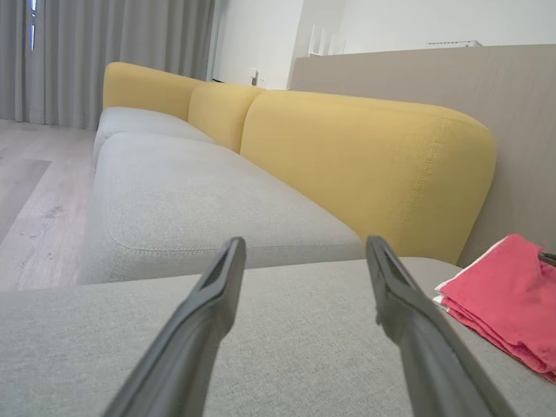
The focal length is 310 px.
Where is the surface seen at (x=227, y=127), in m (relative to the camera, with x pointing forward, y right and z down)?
(1.733, -0.276, -0.447)

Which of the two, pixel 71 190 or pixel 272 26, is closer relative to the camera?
pixel 71 190

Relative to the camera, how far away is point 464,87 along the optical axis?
89.9 cm

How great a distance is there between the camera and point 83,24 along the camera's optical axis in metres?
2.83

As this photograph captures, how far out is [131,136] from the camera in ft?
4.10

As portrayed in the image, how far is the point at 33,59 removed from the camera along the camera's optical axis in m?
2.76

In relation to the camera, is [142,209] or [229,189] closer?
[142,209]

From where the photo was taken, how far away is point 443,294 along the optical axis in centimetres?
39.2

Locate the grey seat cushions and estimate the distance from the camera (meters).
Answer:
(184, 201), 0.637 meters

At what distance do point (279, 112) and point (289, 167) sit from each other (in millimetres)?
286

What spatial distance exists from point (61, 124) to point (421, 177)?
3.37m

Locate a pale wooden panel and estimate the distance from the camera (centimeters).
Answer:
(529, 107), 74.0 centimeters

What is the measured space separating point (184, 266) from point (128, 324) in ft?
0.82

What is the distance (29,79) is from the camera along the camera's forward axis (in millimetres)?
2802

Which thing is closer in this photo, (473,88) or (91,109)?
(473,88)

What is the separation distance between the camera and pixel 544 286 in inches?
13.78

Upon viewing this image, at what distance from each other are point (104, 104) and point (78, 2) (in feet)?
3.62

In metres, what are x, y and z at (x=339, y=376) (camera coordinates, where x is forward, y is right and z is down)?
(0.240, 0.050, 0.138)

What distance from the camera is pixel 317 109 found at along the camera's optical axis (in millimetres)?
1062
